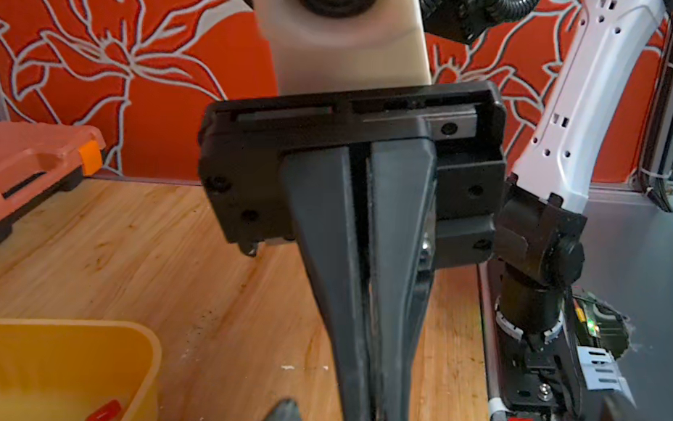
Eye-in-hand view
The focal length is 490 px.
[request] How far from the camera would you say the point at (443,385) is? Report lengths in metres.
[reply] Approximately 0.448 m
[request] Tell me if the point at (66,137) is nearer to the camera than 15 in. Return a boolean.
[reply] False
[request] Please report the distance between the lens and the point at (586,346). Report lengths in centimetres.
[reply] Approximately 46.7 cm
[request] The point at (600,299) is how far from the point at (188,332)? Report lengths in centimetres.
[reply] Approximately 43.1 cm
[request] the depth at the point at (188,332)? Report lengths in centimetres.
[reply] Approximately 52.9 cm
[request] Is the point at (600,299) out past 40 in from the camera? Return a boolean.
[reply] False
